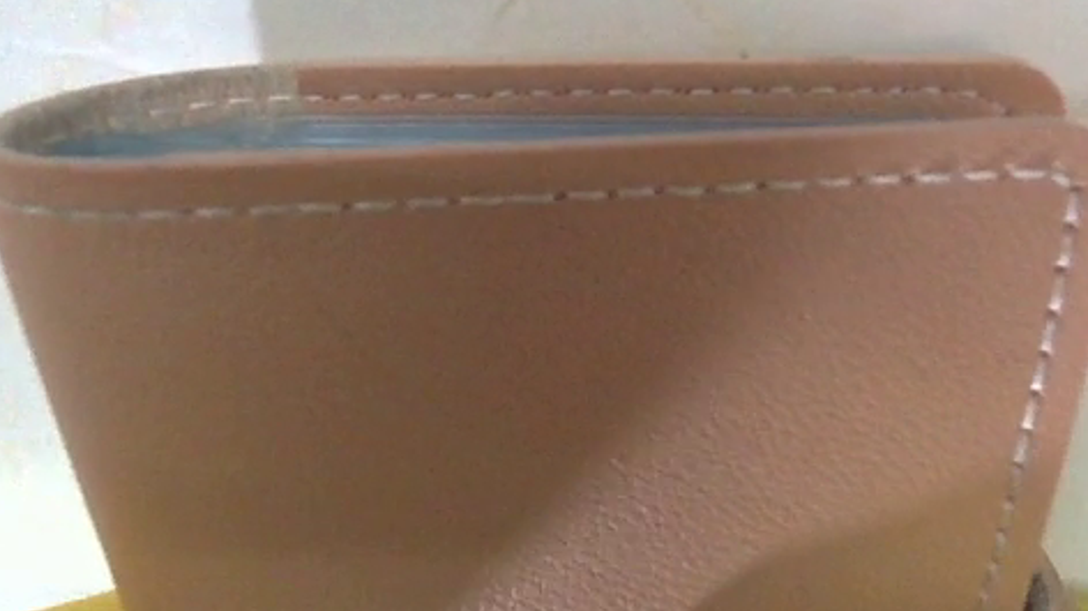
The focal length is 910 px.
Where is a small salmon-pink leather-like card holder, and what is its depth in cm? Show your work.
Position in the image: (568, 439)
Endpoints: (74, 462), (1061, 462)
Span in the image = 1061 - 74 = 987 px
Real span ≈ 6.7 cm
Distance = focal length * real span / span in the image = 910 * 6.7 / 987 = 6.2 cm
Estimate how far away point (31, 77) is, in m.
0.073
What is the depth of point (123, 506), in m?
0.060
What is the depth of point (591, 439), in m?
0.058
